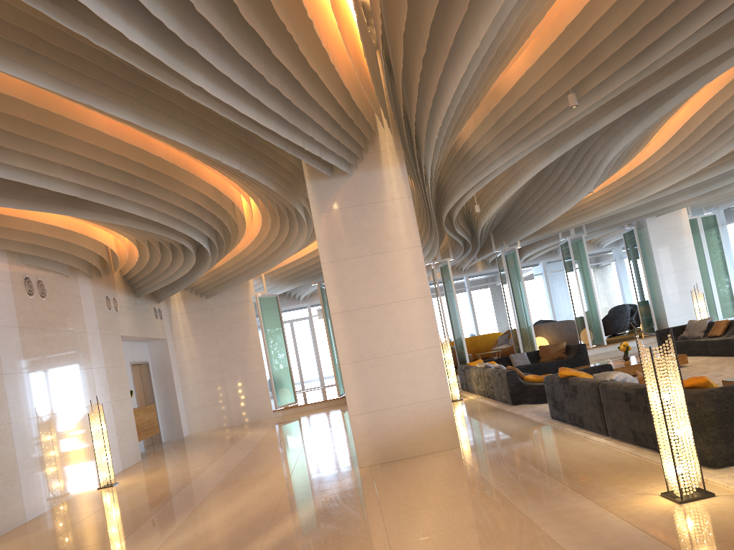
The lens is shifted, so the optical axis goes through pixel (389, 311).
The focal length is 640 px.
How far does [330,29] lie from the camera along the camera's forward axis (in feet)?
19.4

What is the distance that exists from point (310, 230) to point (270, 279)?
7.25m

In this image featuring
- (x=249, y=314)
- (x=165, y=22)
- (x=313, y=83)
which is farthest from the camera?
(x=249, y=314)

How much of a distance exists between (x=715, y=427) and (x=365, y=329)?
4.07 meters

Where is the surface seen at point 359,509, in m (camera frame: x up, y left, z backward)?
(-1.76, 0.26, -5.63)

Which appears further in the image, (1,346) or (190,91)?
(1,346)

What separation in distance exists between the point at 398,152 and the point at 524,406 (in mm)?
4591

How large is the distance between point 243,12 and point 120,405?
32.4 ft

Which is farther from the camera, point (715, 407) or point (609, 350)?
point (609, 350)

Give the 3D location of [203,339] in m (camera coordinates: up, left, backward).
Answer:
(-0.74, 5.02, -17.24)

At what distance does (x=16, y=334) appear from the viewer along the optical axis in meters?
8.90

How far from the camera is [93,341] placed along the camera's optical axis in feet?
38.1

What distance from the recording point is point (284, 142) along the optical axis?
21.1 feet

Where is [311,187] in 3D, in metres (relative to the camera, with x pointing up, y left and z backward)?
(1.51, 0.95, -7.76)

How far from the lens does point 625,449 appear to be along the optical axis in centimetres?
592

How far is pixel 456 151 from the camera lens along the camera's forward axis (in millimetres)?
9179

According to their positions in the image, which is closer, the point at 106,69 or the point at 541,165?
the point at 106,69

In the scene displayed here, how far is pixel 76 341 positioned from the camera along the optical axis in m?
10.9

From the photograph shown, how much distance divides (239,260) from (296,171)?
20.7 feet

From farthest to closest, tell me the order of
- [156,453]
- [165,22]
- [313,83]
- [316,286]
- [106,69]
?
[316,286] → [156,453] → [313,83] → [106,69] → [165,22]

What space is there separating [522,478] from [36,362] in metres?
7.39

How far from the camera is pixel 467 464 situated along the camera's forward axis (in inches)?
262

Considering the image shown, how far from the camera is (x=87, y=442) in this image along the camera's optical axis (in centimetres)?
1054
